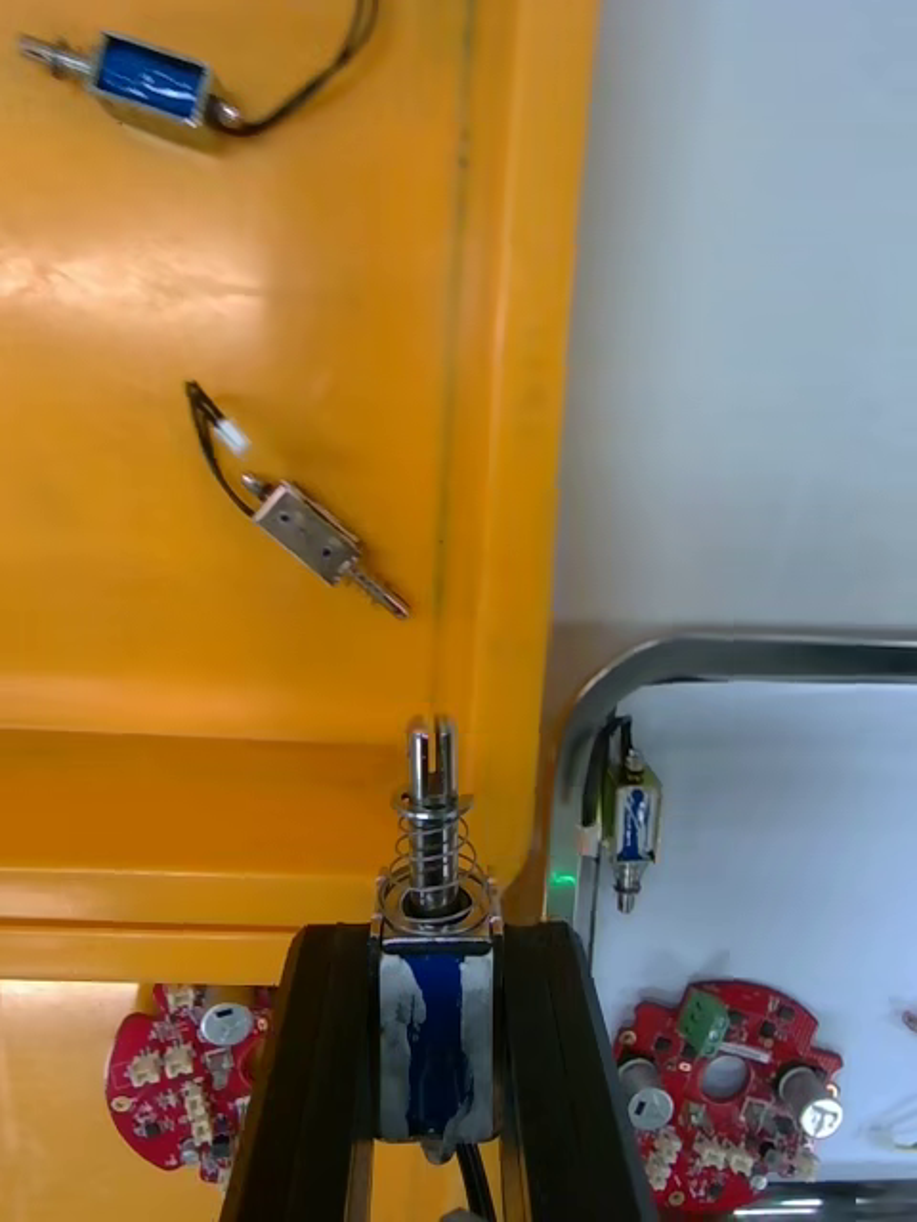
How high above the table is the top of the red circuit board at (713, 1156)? 1.9 centimetres
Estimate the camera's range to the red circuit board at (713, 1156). 26.8 centimetres
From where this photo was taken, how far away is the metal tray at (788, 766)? 25.2 centimetres
